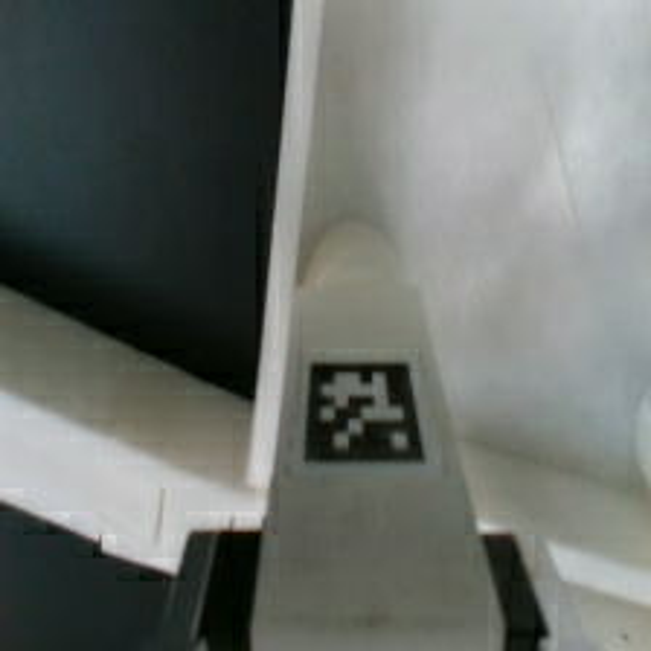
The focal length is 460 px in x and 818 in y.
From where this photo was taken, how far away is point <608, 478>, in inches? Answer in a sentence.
Along the camera's viewing axis, point <608, 478> is 6.3 inches out.
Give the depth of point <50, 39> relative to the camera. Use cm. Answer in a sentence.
From the viewpoint of this photo, point <50, 39> is 12.7 centimetres away.
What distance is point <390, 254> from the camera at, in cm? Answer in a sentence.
The distance from the camera to point <390, 254> is 13.6 centimetres.
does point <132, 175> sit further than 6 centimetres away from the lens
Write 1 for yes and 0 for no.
1
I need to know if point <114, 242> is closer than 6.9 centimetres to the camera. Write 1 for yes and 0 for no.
0
